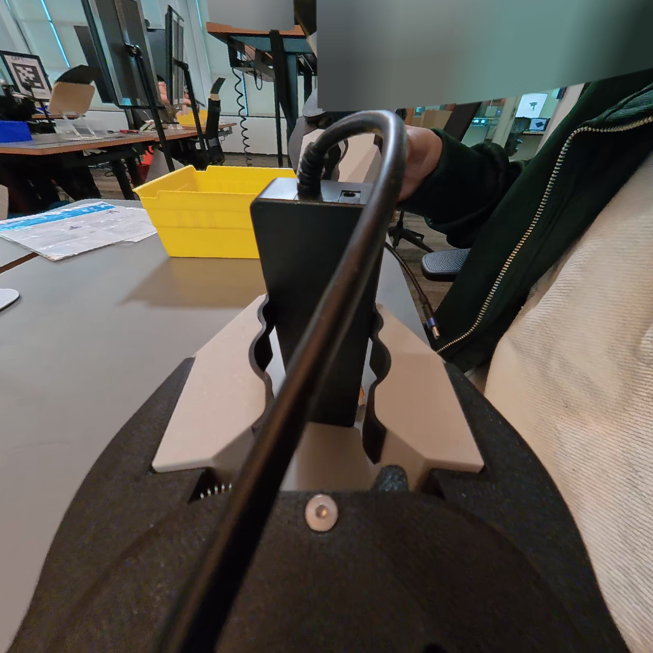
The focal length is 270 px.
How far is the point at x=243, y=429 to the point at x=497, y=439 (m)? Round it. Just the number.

0.06

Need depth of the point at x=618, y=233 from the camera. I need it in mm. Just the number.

180

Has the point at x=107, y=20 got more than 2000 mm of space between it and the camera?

no

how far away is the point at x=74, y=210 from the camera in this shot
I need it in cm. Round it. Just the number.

62

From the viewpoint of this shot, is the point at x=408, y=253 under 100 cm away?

no

